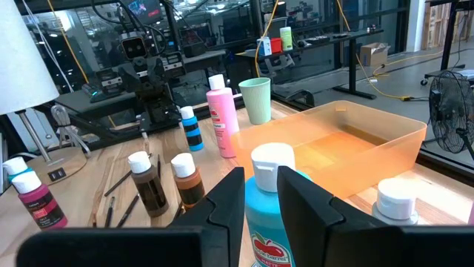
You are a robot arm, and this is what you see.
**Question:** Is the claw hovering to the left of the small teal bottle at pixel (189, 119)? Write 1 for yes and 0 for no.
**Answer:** 0

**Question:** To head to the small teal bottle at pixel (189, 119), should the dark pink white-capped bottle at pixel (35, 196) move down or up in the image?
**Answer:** up

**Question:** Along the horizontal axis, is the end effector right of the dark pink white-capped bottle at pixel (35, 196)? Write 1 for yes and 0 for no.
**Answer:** 1

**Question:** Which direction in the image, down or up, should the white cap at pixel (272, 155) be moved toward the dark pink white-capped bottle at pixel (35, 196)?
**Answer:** down

